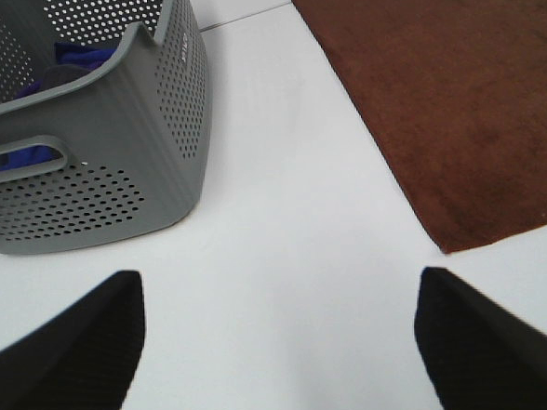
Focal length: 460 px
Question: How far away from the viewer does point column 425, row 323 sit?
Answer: 4.6 in

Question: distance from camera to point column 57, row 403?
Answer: 3.1 in

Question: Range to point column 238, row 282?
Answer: 16.5 in

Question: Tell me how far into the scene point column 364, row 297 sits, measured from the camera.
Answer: 15.2 in

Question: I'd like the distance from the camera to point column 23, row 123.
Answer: 13.1 in

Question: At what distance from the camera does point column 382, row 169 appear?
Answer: 18.2 in

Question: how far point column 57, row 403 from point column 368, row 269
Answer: 13.6 in

